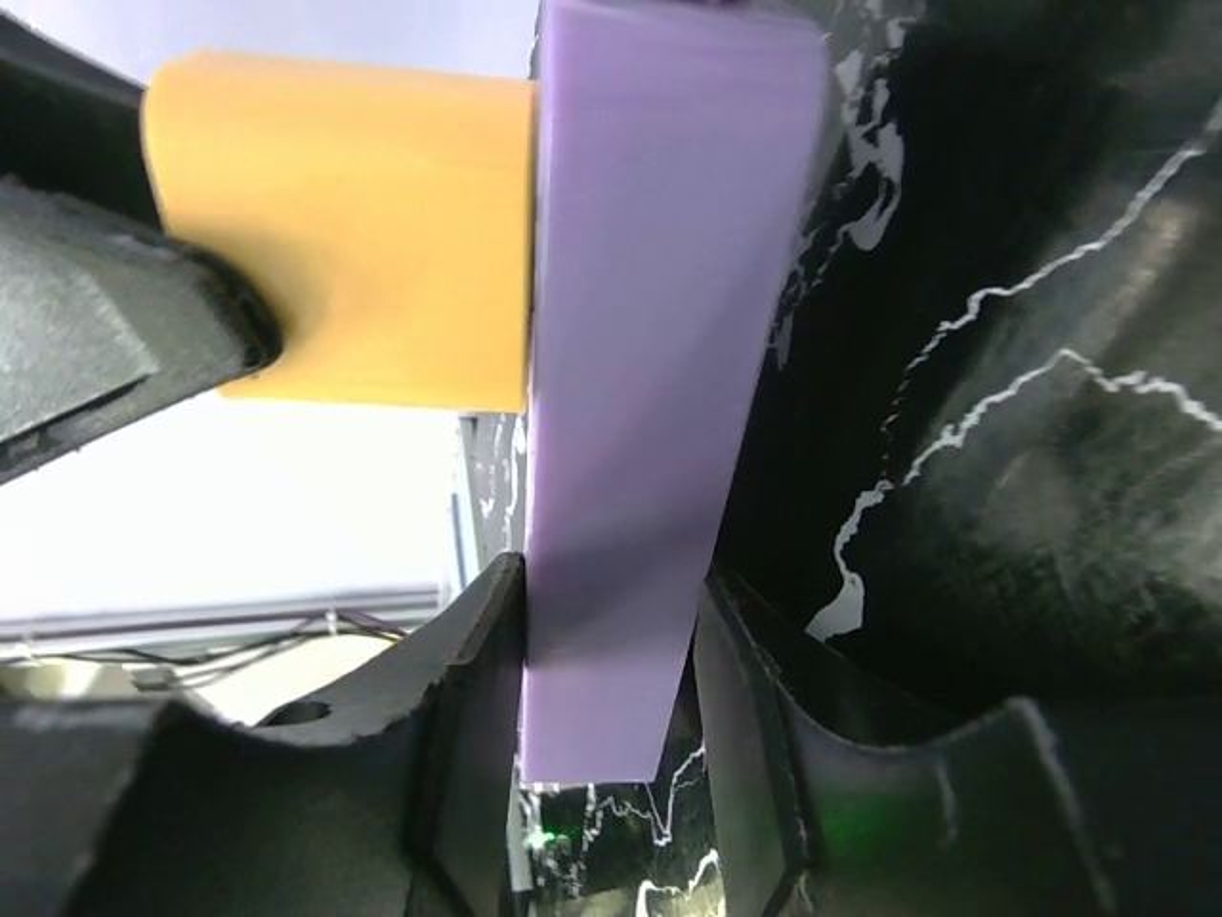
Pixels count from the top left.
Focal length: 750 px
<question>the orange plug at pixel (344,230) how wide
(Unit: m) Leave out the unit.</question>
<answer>0.041</answer>
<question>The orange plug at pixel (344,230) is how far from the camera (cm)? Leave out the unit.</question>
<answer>8.5</answer>
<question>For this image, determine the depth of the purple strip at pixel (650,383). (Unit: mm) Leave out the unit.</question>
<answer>101</answer>
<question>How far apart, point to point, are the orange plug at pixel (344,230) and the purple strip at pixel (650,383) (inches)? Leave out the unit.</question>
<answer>1.7</answer>
